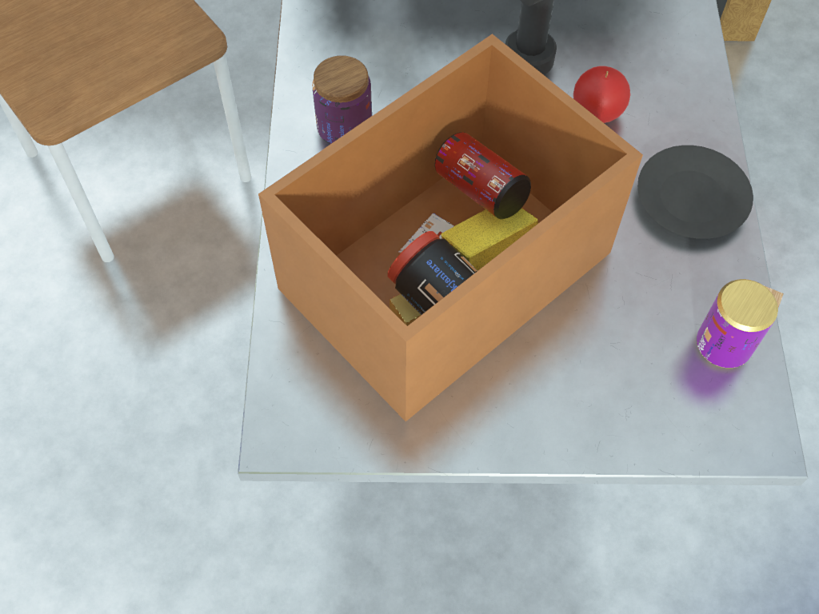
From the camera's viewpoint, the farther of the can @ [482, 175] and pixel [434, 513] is pixel [434, 513].
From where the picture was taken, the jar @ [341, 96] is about 1.4 meters away.
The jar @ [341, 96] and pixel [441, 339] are 0.4 meters apart.
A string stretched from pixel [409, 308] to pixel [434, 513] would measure 0.9 meters.
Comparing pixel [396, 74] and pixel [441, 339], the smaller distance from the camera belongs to pixel [441, 339].
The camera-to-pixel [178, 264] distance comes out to 2.4 meters.
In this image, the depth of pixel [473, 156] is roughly 1.3 meters.
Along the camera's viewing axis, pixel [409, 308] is 1.3 meters out.
